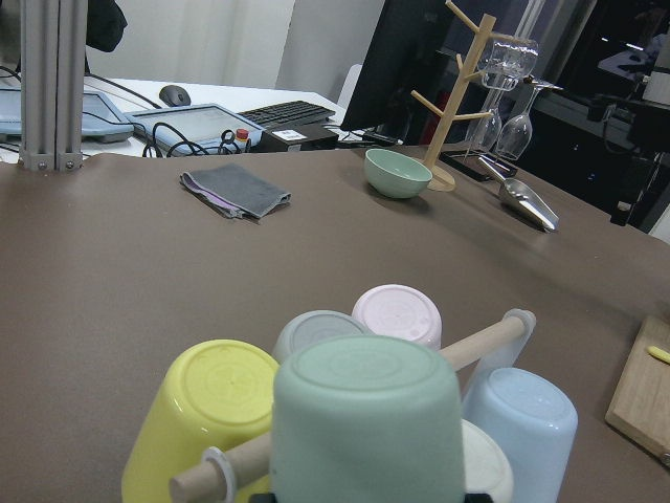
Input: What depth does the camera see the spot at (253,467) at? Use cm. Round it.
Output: 17
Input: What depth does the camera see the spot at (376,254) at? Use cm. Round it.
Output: 71
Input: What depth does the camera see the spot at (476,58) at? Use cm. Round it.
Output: 95
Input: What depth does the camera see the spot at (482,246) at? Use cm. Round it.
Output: 85
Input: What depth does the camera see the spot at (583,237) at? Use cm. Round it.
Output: 106
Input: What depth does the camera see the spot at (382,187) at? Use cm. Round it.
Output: 90
